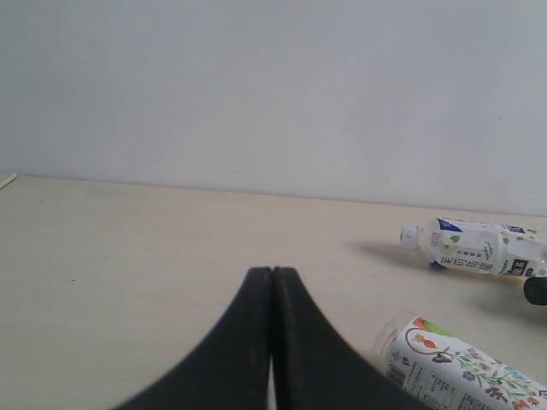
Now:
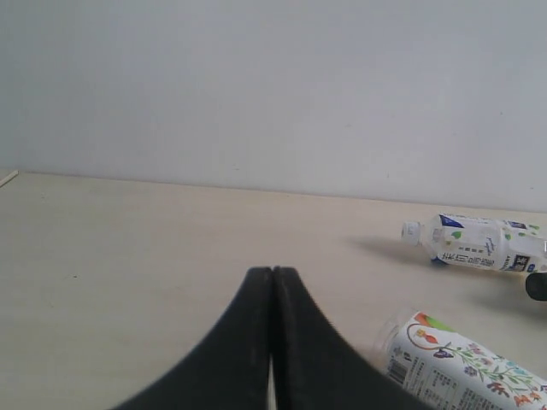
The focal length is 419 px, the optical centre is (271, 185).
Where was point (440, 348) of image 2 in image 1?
[438, 353]
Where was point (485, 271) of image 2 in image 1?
[484, 275]
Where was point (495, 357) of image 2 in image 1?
[493, 362]
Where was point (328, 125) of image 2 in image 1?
[327, 129]
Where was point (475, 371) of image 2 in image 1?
[473, 376]
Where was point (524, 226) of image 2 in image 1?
[522, 230]
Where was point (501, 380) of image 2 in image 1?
[499, 385]
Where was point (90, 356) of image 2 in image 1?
[87, 360]
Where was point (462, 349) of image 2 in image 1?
[461, 354]
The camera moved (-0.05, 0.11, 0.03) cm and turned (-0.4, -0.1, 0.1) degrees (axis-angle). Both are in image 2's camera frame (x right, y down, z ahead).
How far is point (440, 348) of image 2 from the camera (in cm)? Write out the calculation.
In image 1: (438, 353)
Lens distortion: small
With the camera's turn undone = (438, 353) rotated by (0.4, 0.1, -0.1) degrees = (439, 349)
Disparity in x = 439 - 440 = -1 px, too small to triangulate
Depth ~ 32.5 cm
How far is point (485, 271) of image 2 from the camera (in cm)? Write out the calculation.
In image 1: (484, 275)
Lens distortion: small
With the camera's turn undone = (484, 275) rotated by (0.4, 0.1, -0.1) degrees = (485, 272)
Disparity in y = 272 - 271 = 1 px, too small to triangulate
Depth ~ 54.5 cm
